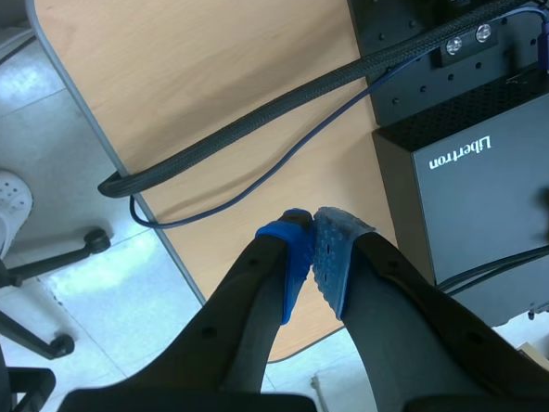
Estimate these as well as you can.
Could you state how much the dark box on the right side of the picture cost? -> The price of the box cannot be determined from the photo.
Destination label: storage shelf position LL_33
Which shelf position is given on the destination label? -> Position LL_33.
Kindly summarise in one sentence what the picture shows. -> The picture shows a gripper with blue fingertips above a wood-coloured table, with dark cables and a dark grey electronic-looking box nearby.
What distance separates the black box near (x=480, y=185) from the camera? -> 32.2 cm.
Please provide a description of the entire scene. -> The view looks down past a dark gripper with blue fingertips towards a light wood-coloured tabletop. A thick braided black cable and a thinner dark cable cross the table, and a dark grey box stands on the right beside a perforated black panel. A pale tiled floor, the legs of a wheeled chair and part of a white shoe with holes are visible on the left.
